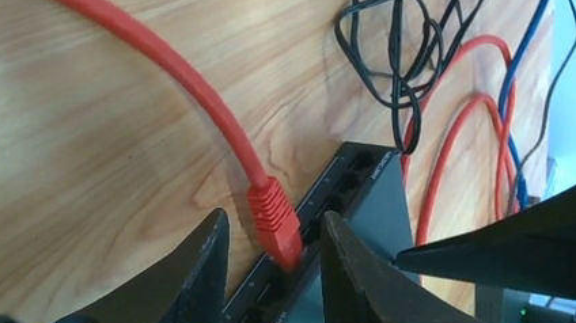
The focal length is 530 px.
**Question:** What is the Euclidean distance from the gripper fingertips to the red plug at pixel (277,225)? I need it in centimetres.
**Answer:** 2.5

